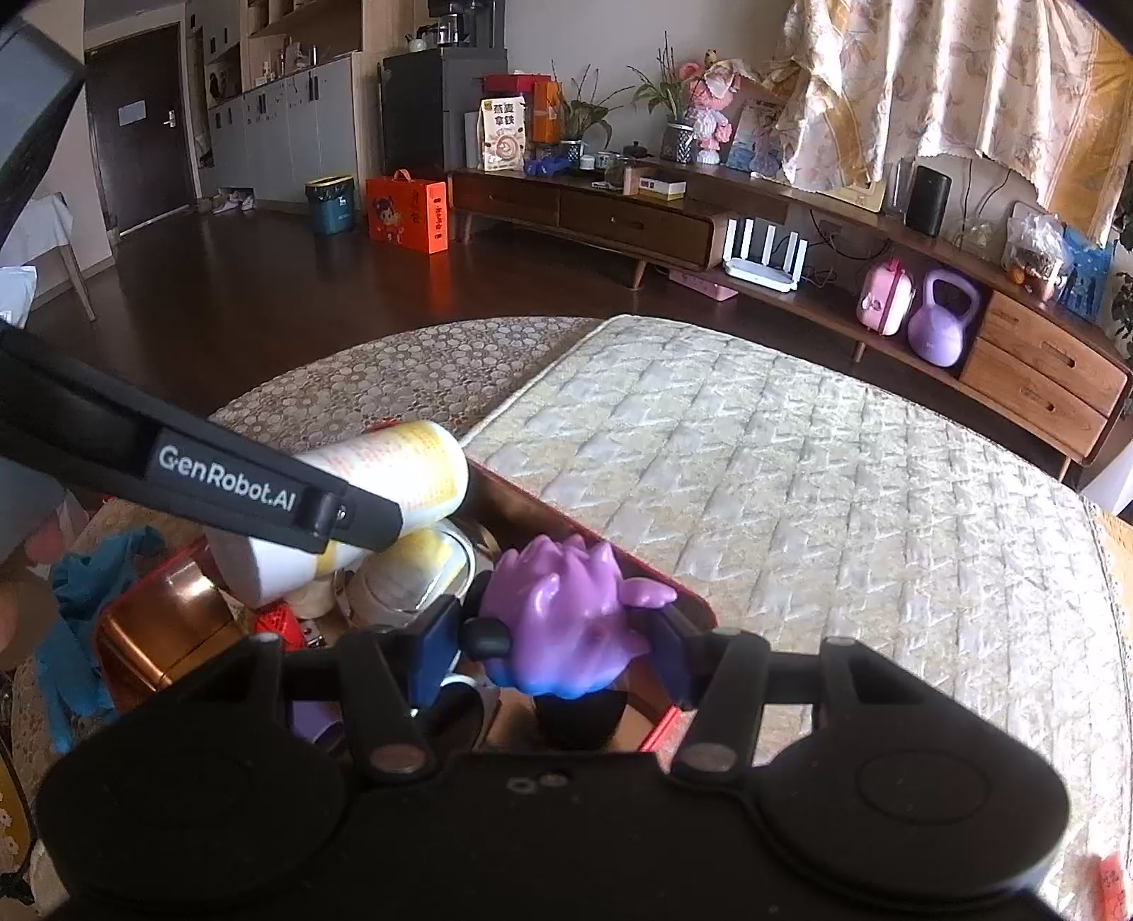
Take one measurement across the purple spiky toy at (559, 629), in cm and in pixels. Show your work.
Physical size ≈ 4.3 cm
Endpoints: (527, 693), (604, 543)
Apparent size = √((604 − 527)² + (693 − 543)²) = 169 px
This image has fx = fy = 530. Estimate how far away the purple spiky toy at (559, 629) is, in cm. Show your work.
Distance = focal length × physical size ÷ apparent size = 530 × 4.3 ÷ 169 = 13.5 cm
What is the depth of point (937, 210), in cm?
111.3
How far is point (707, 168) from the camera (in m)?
1.455
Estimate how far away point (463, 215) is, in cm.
201.6
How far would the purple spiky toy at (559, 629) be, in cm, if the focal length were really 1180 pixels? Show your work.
Distance = focal length × physical size ÷ apparent size = 1180 × 4.3 ÷ 169 = 30.0 cm
